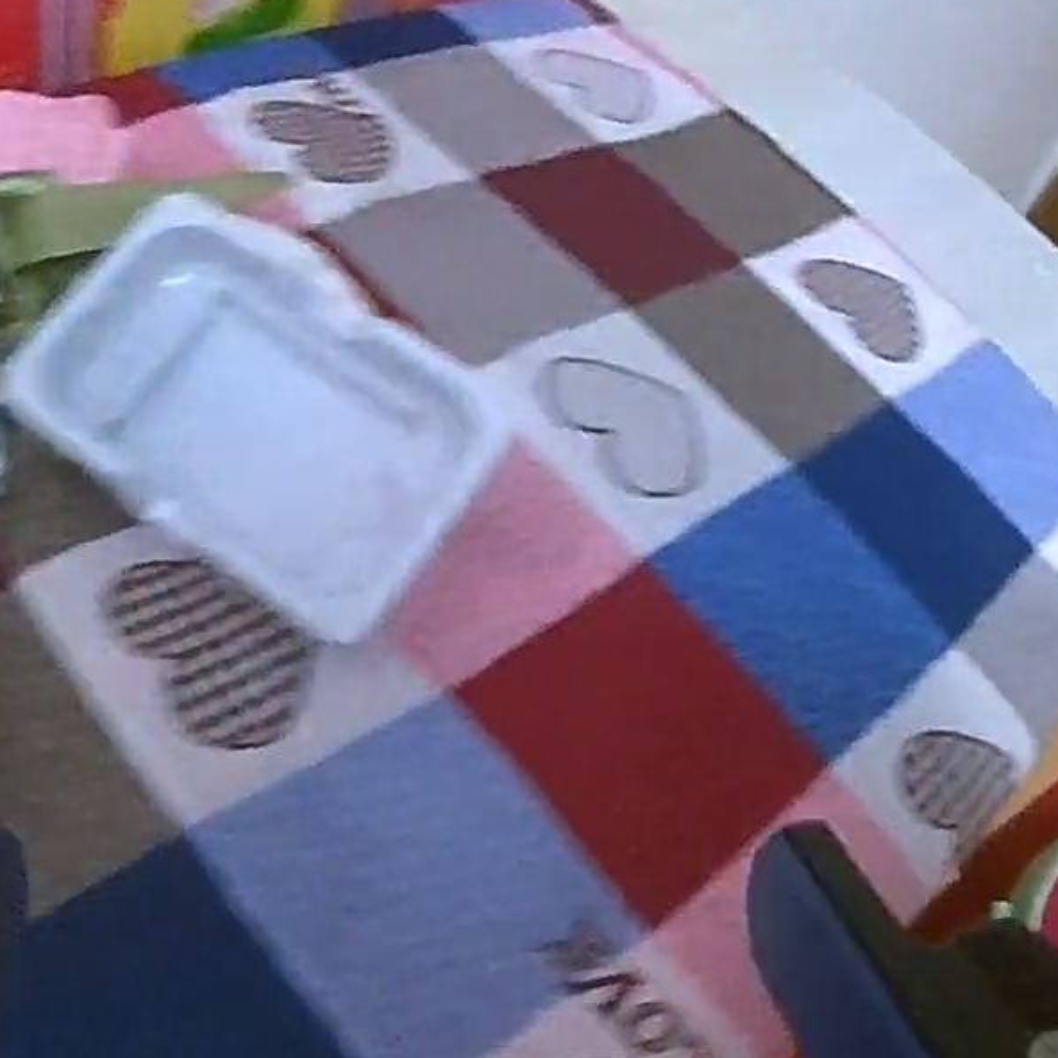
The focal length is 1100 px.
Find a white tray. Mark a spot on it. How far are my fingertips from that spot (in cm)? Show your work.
Where the fingertips would meet: pixel (377, 823), depth: about 13.1 cm
White tray: pixel (211, 369), depth: about 29.0 cm
Ahead = object depth - fingertip depth = 29.0 - 13.1 = 15.9 cm
Right of the fingertips: about -4.5 cm
Down from the fingertips: about -8.0 cm
Distance = sqrt(ahead^2 + right^2 + down^2) = sqrt(15.9^2 + (-4.5)^2 + (-8.0)^2) = 18.4 cm
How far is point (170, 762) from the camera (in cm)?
24.6
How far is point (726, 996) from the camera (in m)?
0.236
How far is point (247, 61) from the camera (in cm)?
41.0
